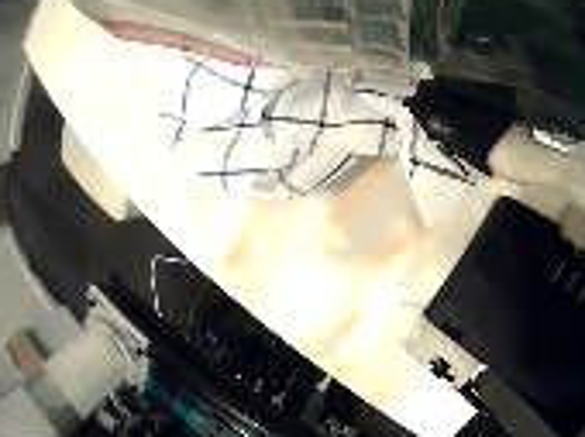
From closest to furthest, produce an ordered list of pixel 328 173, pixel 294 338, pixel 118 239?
pixel 328 173 → pixel 294 338 → pixel 118 239

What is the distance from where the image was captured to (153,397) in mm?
367

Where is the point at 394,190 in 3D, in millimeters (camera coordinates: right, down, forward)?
(93, -28, 235)

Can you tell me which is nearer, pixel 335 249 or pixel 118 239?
pixel 335 249

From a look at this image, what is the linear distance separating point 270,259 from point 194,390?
0.228 meters

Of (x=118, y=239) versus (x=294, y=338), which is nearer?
(x=294, y=338)

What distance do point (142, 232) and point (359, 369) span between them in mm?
1378

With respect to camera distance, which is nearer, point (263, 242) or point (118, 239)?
point (263, 242)

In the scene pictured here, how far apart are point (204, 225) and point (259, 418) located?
264 mm

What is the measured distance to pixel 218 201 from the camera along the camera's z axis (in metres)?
0.307

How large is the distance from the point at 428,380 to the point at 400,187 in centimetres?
23.3

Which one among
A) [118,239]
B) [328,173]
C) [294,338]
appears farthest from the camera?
[118,239]

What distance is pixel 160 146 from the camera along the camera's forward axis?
0.326 metres

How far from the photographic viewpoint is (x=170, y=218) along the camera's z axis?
34.0 centimetres

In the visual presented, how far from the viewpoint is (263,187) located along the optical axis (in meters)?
0.244

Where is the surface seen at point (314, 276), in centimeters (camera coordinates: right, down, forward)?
(2.3, 6.2, 27.9)

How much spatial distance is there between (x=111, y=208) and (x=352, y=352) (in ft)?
3.160

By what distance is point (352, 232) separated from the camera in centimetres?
25.6

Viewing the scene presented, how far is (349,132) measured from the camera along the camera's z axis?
0.731 ft

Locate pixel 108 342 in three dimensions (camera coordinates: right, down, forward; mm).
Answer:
(-277, 161, 318)

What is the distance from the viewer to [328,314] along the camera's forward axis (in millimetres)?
281

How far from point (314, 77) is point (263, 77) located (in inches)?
1.74

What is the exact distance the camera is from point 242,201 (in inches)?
11.63
